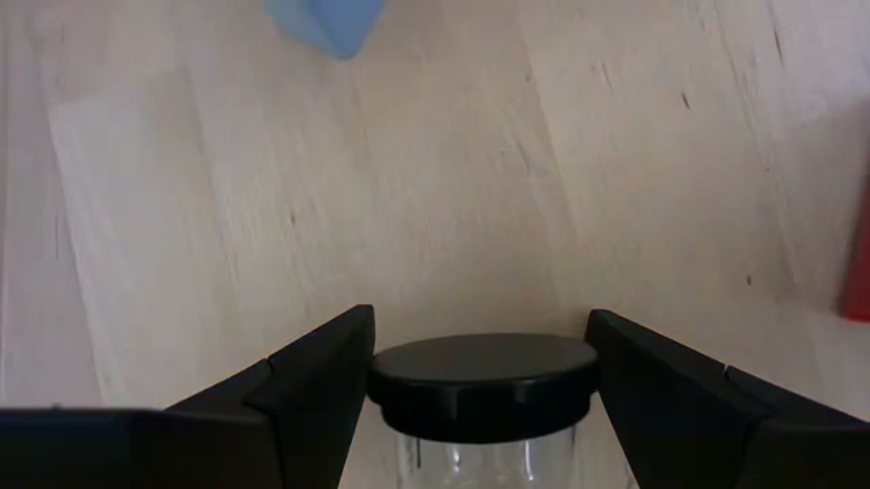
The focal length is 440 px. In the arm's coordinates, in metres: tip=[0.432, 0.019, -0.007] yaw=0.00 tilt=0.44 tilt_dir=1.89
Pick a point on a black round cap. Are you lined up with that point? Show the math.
Black round cap: pixel (483, 378)
Going straight down, the gripper lands at: (479, 325)
Gap right in the picture ≈ 0.002 m
Gap up in the picture ≈ -0.006 m
Picture right, in the arm's axes = (cos(yaw), sin(yaw)) = (cos(0.00), sin(0.00)) = (1.000, 0.000)
Picture up, in the arm's axes = (-sin(yaw), cos(yaw)) = (0.000, 1.000)
Move = gap right · picture right + gap up · picture up = 0.002 · (1.000, 0.000) + (-0.006) · (0.000, 1.000) = (0.002, -0.006) m
Target = tip + move = (0.432, 0.019) + (0.002, -0.006) = (0.434, 0.013) m
Distance to move = √(0.002² + (-0.006)²) = 0.006 m
Lined up (within 0.02 m)? 0.006 < 0.02, so yes
